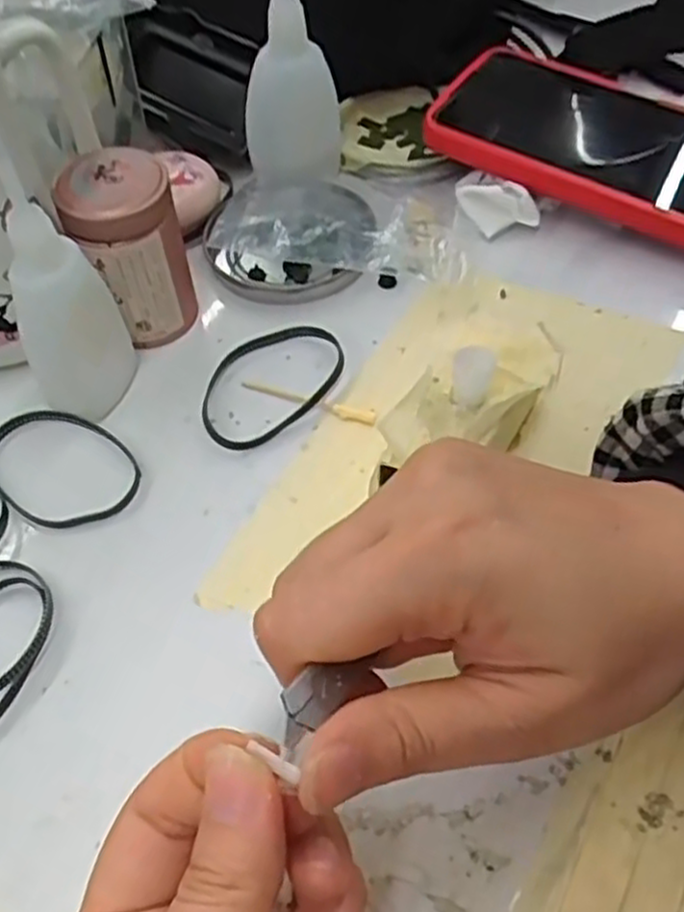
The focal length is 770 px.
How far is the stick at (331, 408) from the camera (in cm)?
31.6
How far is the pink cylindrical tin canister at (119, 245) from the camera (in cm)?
32.1
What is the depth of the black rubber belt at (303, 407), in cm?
32.0
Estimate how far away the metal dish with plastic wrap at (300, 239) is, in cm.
36.0
